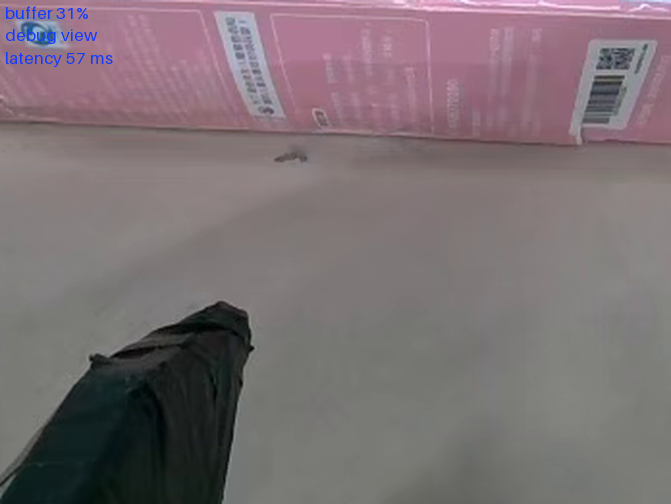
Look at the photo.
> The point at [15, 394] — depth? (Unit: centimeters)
16.1 centimeters
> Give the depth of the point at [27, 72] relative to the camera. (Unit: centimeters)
19.8 centimeters
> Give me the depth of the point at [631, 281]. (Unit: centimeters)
16.2 centimeters
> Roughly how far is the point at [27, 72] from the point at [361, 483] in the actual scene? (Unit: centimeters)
13.2 centimeters
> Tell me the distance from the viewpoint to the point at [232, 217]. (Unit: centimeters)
18.9 centimeters
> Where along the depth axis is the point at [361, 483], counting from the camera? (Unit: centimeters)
13.9 centimeters
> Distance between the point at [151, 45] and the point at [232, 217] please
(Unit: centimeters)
4.4 centimeters
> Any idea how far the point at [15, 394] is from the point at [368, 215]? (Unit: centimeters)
8.5 centimeters
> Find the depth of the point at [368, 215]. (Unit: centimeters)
18.5 centimeters
